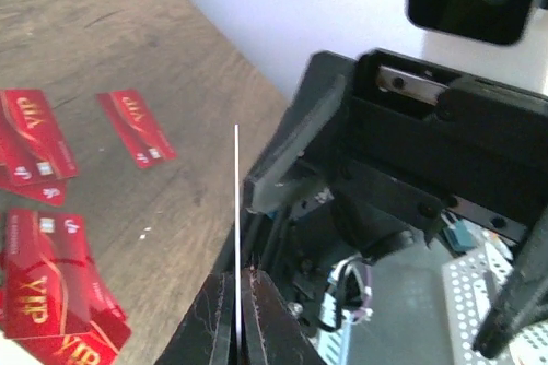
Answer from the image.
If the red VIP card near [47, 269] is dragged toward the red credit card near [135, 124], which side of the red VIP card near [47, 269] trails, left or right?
Left
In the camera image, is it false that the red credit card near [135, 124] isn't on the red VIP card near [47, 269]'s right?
Yes
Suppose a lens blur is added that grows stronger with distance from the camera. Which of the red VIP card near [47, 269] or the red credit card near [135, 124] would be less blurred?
The red VIP card
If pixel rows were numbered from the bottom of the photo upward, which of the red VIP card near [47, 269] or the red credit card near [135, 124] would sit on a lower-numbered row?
The red VIP card
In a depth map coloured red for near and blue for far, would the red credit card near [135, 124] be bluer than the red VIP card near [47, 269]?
Yes
